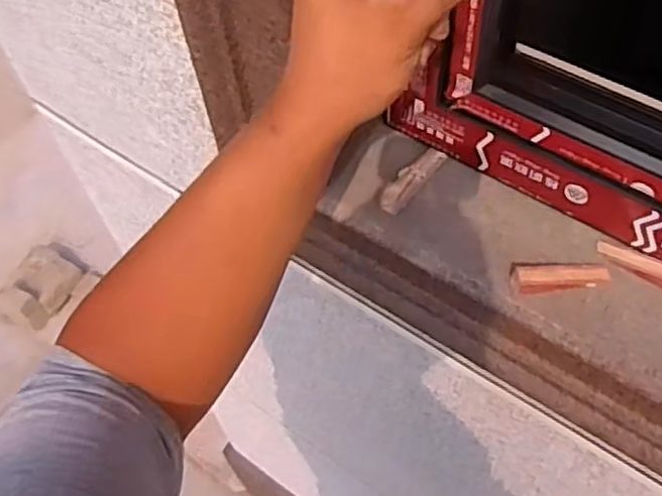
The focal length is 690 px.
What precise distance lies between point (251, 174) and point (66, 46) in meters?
0.620

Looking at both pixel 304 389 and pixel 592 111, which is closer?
pixel 592 111

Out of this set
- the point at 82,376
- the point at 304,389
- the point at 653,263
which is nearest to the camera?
the point at 82,376

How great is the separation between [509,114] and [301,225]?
27.8cm

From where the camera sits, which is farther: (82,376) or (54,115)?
(54,115)

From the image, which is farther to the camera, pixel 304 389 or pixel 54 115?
pixel 304 389

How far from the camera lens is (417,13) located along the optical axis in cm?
36.4

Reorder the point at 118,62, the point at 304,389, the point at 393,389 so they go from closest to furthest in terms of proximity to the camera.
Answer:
the point at 118,62 < the point at 393,389 < the point at 304,389

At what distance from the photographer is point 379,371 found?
41.43 inches

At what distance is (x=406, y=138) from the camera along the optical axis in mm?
715

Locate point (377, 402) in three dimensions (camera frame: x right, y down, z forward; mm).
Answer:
(82, 270, 1198)

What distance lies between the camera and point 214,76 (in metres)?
0.621

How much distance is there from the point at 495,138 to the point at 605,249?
0.147 metres

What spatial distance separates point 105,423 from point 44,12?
682 millimetres

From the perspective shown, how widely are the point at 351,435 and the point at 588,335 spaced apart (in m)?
0.962

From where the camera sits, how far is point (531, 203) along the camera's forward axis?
0.679 m

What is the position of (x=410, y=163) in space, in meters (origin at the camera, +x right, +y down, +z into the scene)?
(0.082, -0.087, 0.706)

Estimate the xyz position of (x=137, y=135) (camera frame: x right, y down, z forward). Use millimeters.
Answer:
(-272, -159, 984)

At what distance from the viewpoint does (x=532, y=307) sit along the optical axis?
610 mm

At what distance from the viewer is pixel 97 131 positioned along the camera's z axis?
1.048m

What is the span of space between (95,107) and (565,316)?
0.721 metres

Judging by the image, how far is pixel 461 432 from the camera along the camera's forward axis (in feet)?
3.414

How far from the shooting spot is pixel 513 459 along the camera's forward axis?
0.993 m
